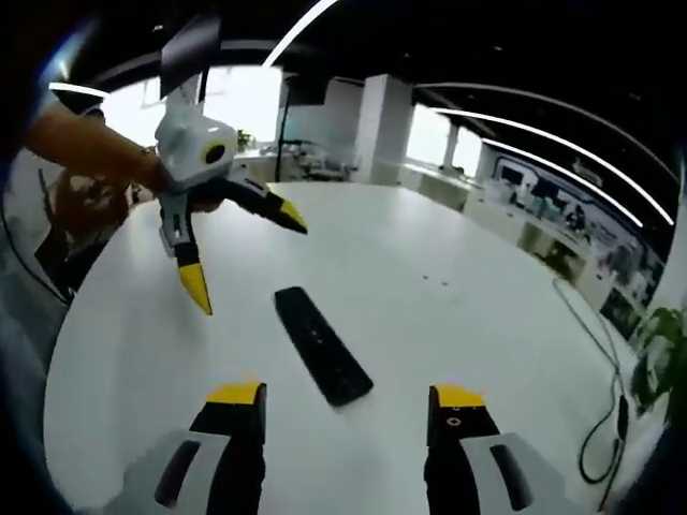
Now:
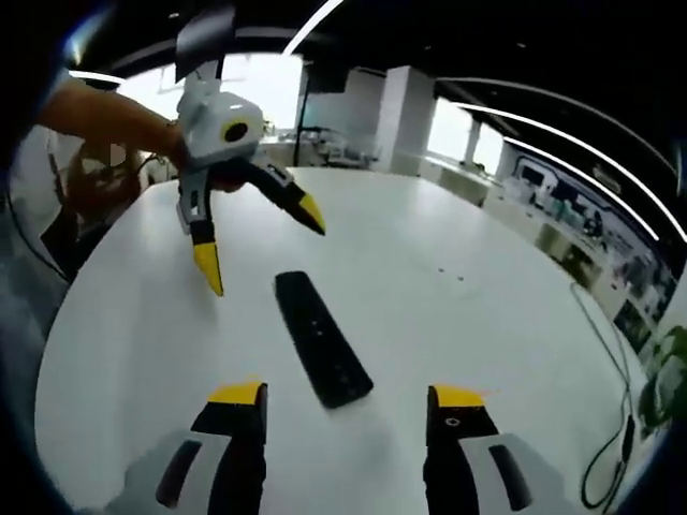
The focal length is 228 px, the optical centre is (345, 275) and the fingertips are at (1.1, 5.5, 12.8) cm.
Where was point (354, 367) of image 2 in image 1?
[354, 369]
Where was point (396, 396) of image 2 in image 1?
[394, 396]
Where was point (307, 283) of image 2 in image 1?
[305, 298]
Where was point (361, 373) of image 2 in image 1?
[361, 375]
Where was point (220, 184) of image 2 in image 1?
[200, 204]
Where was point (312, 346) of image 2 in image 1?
[314, 352]
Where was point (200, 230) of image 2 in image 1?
[184, 252]
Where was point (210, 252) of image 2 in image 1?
[196, 273]
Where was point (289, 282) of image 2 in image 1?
[288, 297]
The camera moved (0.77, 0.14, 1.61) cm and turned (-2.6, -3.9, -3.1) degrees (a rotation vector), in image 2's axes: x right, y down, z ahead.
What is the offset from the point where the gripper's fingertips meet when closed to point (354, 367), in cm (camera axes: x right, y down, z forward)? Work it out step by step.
In image 1: (354, 369)
Lens distortion: too large to triangulate
Depth by eye ~ 16.5 cm
Right of the camera ~ 0.7 cm
Down from the camera ~ 7.0 cm
Offset = (right, down, depth) - fingertips = (0.7, 7.0, 16.5) - (1.1, 5.5, 12.8) = (-0.4, 1.5, 3.7) cm
Would the fingertips close on that exact spot? no
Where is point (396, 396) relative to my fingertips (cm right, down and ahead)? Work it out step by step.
In image 1: (394, 396)
Lens distortion: too large to triangulate
Depth by eye ~ 15.9 cm
Right of the camera ~ 4.0 cm
Down from the camera ~ 9.6 cm
Offset = (right, down, depth) - fingertips = (4.0, 9.6, 15.9) - (1.1, 5.5, 12.8) = (2.9, 4.1, 3.1) cm
Would the fingertips close on that exact spot? no
